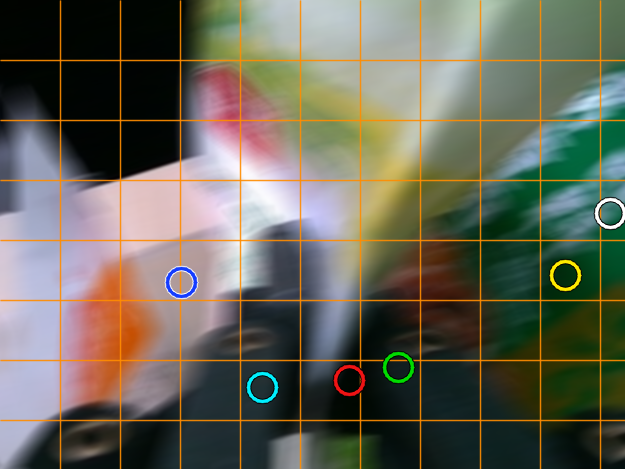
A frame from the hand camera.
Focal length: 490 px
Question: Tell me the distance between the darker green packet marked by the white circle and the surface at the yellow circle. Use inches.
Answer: 0.9

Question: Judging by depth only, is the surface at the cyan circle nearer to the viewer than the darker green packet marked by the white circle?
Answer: Yes

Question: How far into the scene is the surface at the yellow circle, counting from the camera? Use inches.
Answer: 6.8

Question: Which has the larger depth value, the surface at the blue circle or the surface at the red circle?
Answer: surface at the blue circle

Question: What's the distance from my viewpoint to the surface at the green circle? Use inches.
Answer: 2.7

